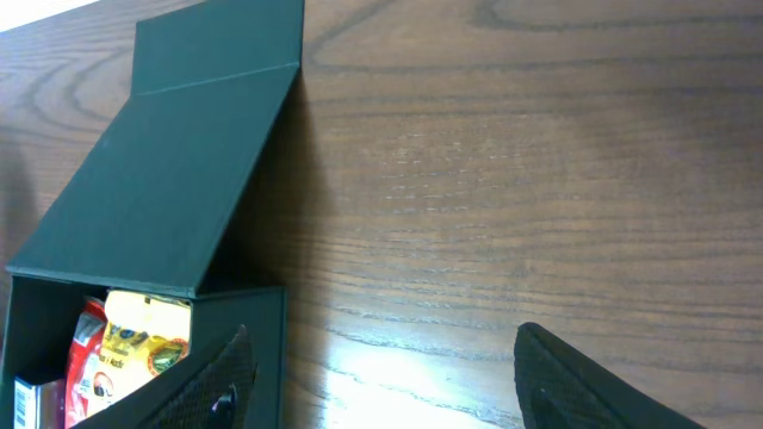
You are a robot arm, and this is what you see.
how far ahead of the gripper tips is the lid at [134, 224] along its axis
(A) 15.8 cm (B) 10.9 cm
A
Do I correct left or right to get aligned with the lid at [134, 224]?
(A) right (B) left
B
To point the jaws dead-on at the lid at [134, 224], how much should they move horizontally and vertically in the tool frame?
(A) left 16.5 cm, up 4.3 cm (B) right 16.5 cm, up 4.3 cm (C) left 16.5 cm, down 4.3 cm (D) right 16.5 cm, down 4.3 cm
C
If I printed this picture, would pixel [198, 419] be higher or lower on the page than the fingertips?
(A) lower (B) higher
A
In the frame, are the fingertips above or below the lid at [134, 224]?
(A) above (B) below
B
